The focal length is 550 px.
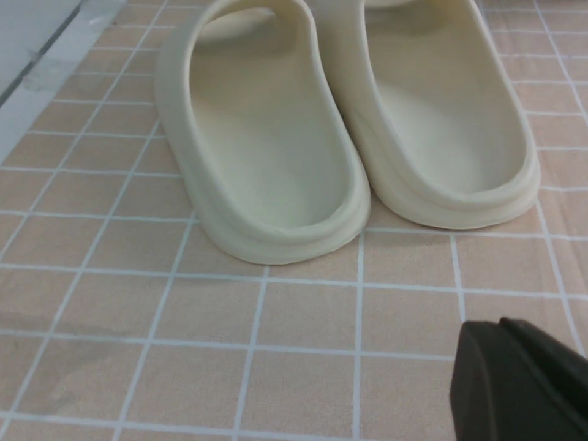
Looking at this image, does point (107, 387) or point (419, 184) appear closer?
point (107, 387)

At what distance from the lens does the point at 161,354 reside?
25.0cm

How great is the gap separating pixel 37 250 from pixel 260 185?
0.414 ft

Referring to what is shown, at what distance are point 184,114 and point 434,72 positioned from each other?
0.557 feet

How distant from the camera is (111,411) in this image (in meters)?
0.231

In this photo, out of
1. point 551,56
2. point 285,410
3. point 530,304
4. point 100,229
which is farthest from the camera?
point 551,56

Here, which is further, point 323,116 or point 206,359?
point 323,116

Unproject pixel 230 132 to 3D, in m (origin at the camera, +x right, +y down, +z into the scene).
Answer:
(-0.039, -0.054, 0.342)

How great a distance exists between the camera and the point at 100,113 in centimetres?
39.6

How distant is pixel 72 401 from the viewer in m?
0.234

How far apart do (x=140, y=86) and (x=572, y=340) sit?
1.095 feet

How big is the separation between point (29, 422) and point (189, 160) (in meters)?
0.149

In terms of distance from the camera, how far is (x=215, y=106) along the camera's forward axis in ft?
1.174

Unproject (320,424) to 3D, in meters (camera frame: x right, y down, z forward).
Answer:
(0.011, 0.083, 0.224)

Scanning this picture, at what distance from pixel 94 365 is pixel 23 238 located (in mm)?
101

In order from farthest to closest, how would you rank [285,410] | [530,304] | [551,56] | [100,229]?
1. [551,56]
2. [100,229]
3. [530,304]
4. [285,410]

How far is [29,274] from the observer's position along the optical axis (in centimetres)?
28.7

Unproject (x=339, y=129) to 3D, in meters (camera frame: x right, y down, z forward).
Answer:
(0.024, -0.049, 0.301)

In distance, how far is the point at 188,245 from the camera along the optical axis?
29.8 centimetres

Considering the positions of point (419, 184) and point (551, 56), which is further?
point (551, 56)

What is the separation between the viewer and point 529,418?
0.086m

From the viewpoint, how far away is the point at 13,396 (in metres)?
0.237

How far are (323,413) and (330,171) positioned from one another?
126 millimetres
